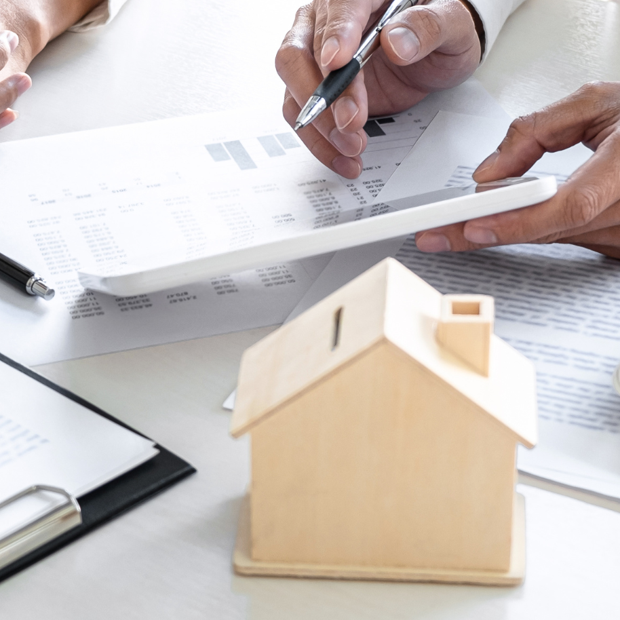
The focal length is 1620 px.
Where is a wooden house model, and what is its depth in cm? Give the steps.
Location: (385, 438)
Edges: (349, 576), (424, 282)
Span in the image = sqrt((424 - 349)**2 + (576 - 282)**2) = 303 px
True span ~ 11.3 cm
Distance from the camera = focal length * true span / span in the image = 1620 * 11.3 / 303 = 60.4 cm
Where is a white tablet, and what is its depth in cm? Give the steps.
Location: (334, 233)
Edges: (87, 287), (556, 182)
Span in the image = sqrt((556 - 87)**2 + (287 - 182)**2) = 481 px
True span ~ 20.9 cm
Distance from the camera = focal length * true span / span in the image = 1620 * 20.9 / 481 = 70.4 cm
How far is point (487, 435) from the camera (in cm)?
59.6
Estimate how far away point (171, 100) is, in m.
0.923
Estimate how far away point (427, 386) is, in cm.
58.9
